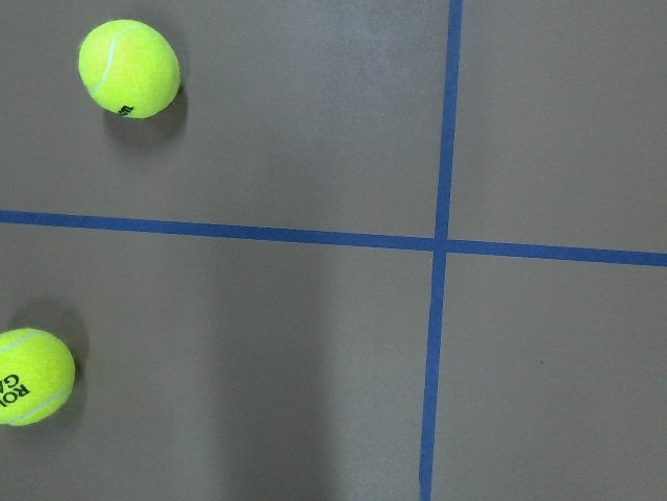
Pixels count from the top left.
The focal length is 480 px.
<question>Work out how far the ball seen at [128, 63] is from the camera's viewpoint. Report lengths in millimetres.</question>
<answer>327 millimetres.</answer>
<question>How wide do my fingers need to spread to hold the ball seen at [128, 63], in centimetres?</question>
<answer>6.5 centimetres.</answer>
